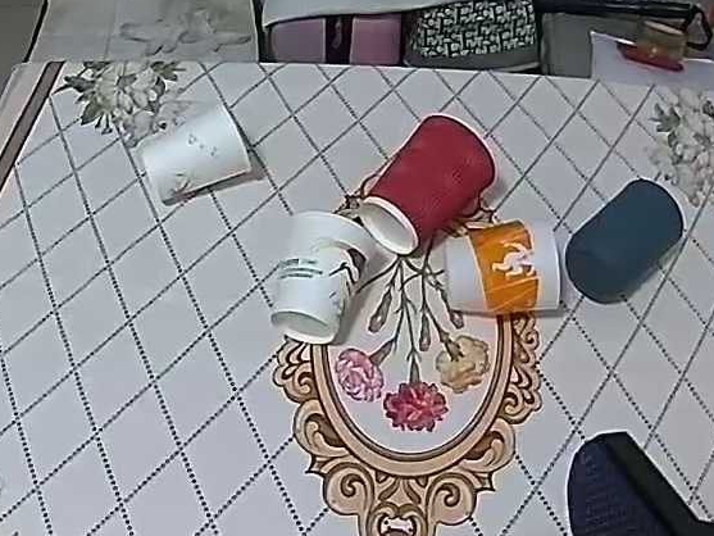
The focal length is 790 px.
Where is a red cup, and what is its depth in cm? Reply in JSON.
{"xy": [440, 172], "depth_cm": 66.8}
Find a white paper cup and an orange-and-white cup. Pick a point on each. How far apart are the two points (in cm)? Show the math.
White paper cup: pixel (190, 154), depth ≈ 72.1 cm
Orange-and-white cup: pixel (510, 264), depth ≈ 59.8 cm
Offset in the image plane ≈ 27.6 cm
Depth offset = 72.1 - 59.8 = 12.3 cm
Distance = √(offset in the image plane² + depth offset²) = √(27.6² + 12.3²) = 30.2 cm
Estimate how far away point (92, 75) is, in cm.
88.2
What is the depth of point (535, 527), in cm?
52.5
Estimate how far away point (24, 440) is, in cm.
59.6
